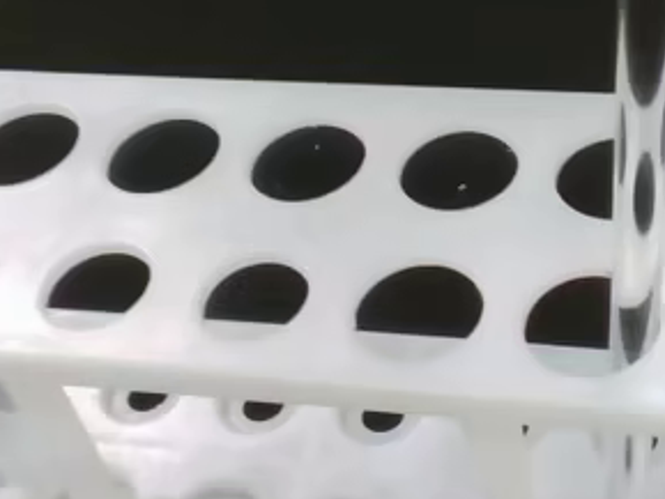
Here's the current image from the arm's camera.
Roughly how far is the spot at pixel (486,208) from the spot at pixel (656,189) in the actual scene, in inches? about 1.2 in
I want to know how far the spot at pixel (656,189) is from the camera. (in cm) about 23.1 cm
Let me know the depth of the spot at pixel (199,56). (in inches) about 16.8 in
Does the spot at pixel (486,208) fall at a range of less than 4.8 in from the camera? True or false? false
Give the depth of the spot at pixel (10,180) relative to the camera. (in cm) about 28.0 cm
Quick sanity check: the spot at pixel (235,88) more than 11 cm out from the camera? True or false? true
